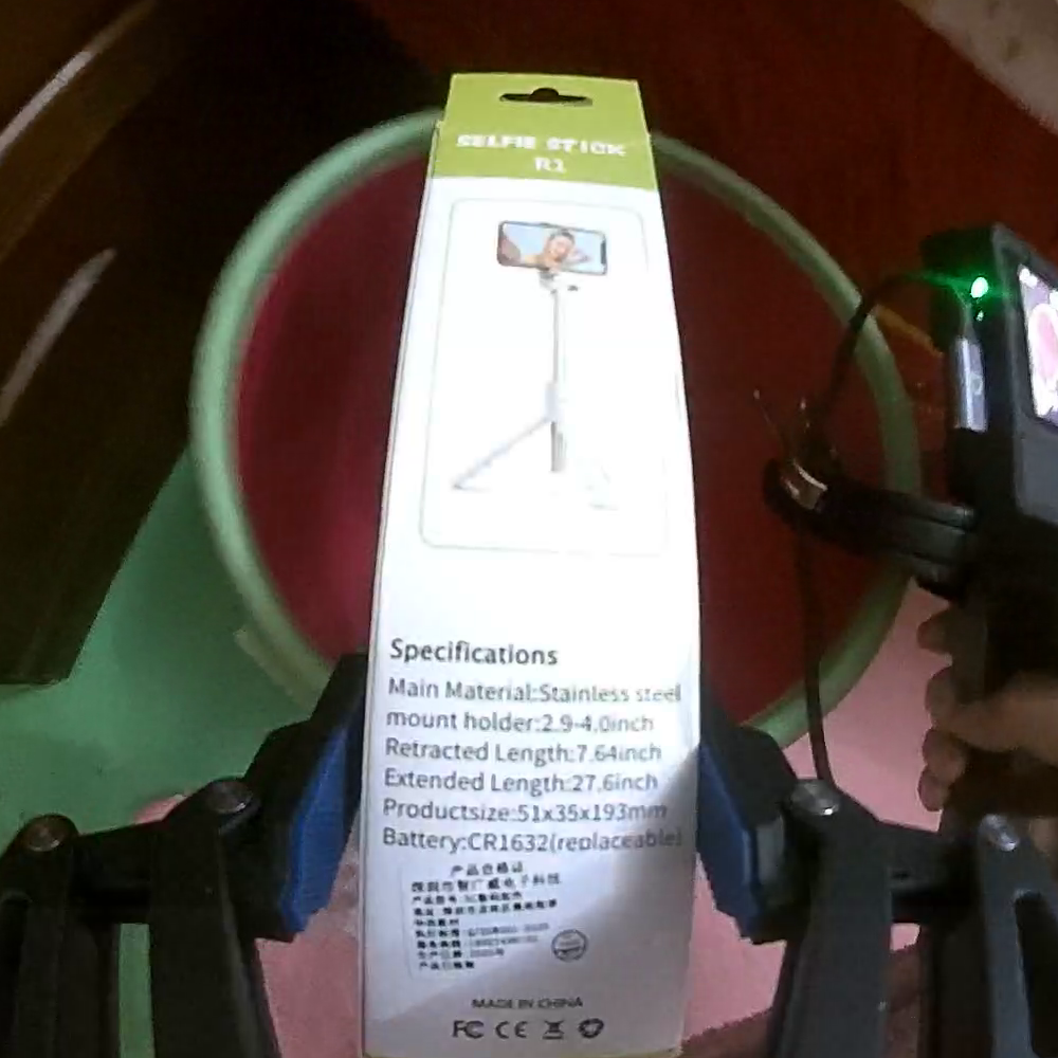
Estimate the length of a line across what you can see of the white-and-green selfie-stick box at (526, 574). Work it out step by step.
Actual size ≈ 5.3 cm
Edges: (375, 569), (697, 581)
Apparent size = √((697 − 375)² + (581 − 569)²) = 322 px
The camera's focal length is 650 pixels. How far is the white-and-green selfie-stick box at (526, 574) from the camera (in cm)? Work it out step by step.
Distance = focal length × actual size / apparent size = 650 × 5.3 / 322 = 10.7 cm
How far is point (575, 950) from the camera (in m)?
0.08
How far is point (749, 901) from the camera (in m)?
0.06
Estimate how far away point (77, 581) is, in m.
0.35
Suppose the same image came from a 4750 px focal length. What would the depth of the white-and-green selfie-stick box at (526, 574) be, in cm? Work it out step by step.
Distance = focal length × actual size / apparent size = 4750 × 5.3 / 322 = 78.2 cm
